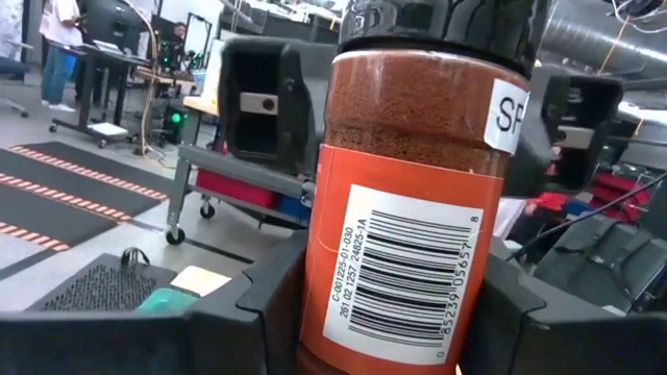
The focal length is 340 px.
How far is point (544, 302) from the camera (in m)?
0.060
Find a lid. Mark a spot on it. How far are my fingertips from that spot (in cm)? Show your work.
Where the fingertips would meet: pixel (367, 249), depth ≈ 11.0 cm
Lid: pixel (494, 27), depth ≈ 6.3 cm
Forward = object depth - fingertip depth = 6.3 - 11.0 = -4.7 cm
Right of the fingertips ≈ 2.0 cm
Down from the fingertips ≈ -5.0 cm
Straight-line distance = sqrt(forward^2 + right^2 + down^2) = sqrt((-4.7)^2 + 2.0^2 + (-5.0)^2) = 7.1 cm
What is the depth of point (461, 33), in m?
0.061
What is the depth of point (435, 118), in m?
0.063
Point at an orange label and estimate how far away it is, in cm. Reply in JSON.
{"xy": [403, 214], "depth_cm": 6.5}
